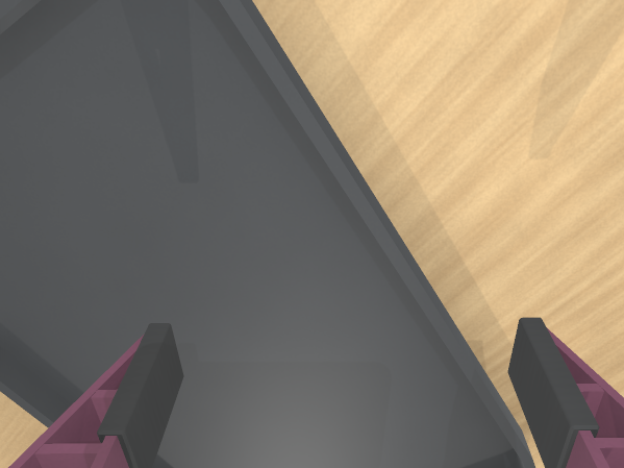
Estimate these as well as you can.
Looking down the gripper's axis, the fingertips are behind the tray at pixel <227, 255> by 1.1 inches.
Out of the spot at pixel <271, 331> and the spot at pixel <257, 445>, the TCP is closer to the spot at pixel <271, 331>.
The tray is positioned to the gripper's left.
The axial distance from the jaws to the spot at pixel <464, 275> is 1.2 inches.
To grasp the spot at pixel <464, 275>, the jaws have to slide right.
